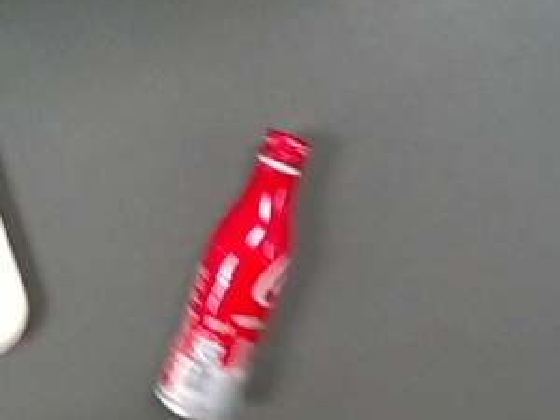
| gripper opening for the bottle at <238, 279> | 5 centimeters. |
